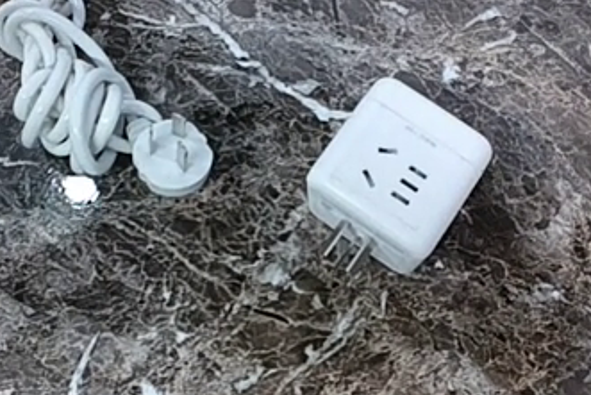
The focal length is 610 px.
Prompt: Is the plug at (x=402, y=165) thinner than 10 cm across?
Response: Yes

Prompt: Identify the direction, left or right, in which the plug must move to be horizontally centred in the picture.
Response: Left

